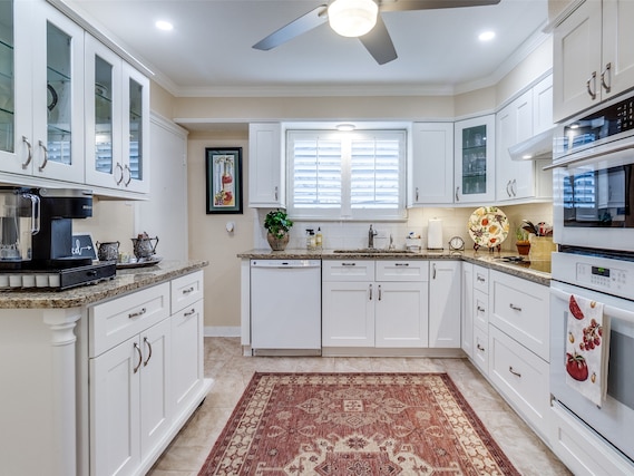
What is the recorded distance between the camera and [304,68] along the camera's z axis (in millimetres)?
3001

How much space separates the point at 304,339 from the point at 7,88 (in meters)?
2.55

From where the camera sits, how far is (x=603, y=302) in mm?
1273

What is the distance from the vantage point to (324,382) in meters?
2.61

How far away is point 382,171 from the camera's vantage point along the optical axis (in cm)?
363

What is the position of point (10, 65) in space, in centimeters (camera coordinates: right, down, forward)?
(-121, -69, 139)

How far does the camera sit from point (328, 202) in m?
3.65

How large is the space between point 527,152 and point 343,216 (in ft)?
6.14

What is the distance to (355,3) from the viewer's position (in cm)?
152

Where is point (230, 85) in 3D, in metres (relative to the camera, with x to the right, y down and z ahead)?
(-0.86, -1.52, 3.41)

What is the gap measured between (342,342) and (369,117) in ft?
7.28

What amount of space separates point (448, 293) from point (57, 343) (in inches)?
109

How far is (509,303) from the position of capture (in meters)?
2.13

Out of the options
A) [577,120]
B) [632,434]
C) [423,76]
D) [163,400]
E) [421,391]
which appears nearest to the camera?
[632,434]

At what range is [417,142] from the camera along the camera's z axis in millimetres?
3360

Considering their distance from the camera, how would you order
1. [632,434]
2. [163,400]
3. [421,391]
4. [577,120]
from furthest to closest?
[421,391]
[163,400]
[577,120]
[632,434]

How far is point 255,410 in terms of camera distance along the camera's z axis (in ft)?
7.35

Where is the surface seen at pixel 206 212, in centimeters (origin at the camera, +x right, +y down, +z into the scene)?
(-122, -28, 380)

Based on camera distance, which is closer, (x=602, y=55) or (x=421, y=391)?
(x=602, y=55)

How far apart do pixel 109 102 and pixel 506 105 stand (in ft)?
9.72

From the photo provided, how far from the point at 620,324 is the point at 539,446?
1.04m

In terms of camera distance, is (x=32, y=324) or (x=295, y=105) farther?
(x=295, y=105)

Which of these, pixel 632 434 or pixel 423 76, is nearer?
pixel 632 434
